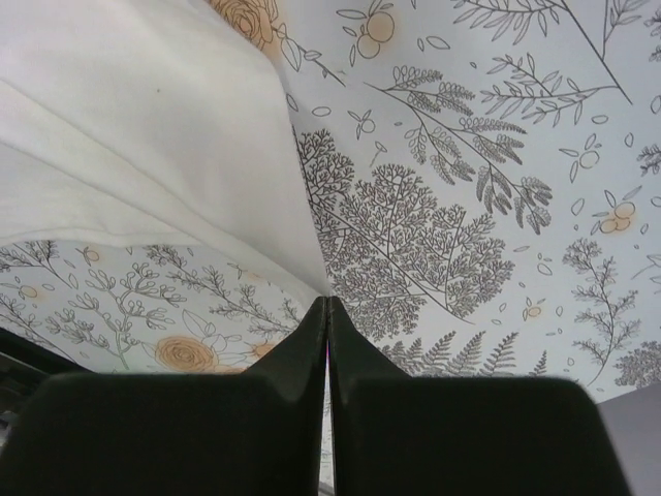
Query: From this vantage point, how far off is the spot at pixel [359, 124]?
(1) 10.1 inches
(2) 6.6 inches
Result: 2
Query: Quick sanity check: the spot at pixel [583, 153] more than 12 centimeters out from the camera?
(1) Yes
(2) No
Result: 1
